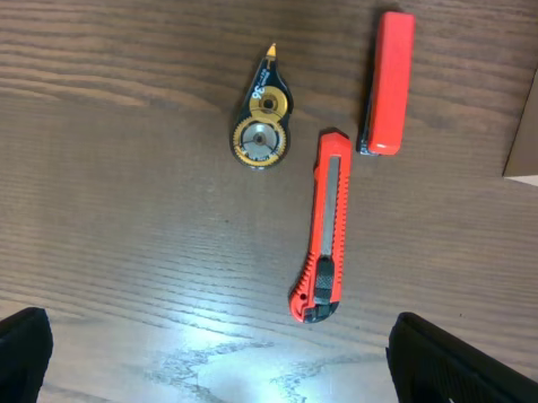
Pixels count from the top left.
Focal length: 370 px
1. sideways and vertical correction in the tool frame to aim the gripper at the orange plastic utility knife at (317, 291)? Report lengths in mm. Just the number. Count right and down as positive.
[77, 115]
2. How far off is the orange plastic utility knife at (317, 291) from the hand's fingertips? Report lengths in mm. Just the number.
205
